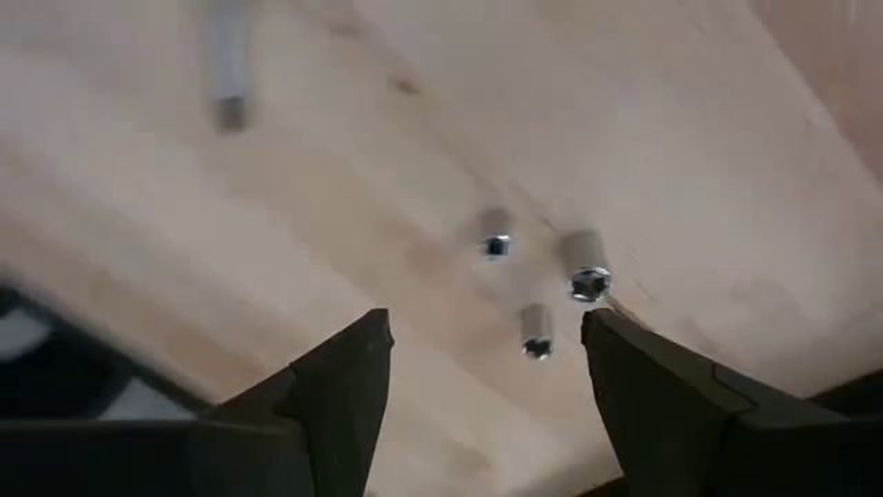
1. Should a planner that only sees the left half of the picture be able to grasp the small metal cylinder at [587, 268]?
No
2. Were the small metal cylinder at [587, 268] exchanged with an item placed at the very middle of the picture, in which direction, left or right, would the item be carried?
Right
